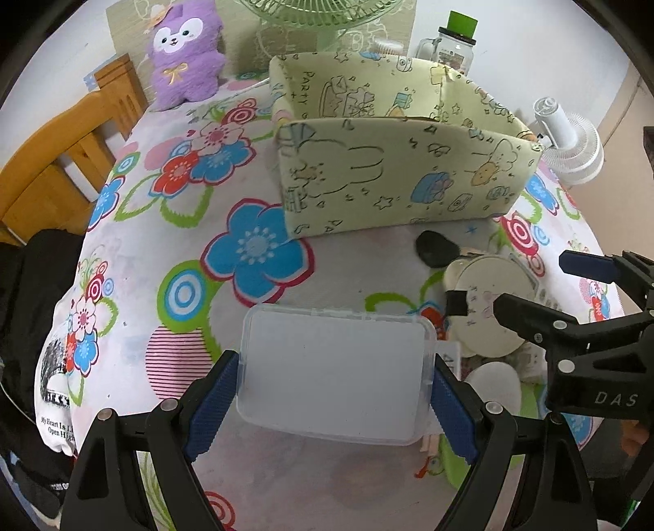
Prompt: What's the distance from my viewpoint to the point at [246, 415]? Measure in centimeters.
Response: About 9.6 centimeters.

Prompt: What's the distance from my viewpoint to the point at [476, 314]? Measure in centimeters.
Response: About 15.0 centimeters.

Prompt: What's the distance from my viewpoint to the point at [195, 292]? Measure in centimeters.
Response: About 16.5 centimeters.

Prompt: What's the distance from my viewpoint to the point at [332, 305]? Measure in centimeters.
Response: About 16.7 centimeters.

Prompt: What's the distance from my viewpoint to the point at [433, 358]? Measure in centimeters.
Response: About 9.4 centimeters.

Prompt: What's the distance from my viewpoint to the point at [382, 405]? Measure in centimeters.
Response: About 9.0 centimeters.

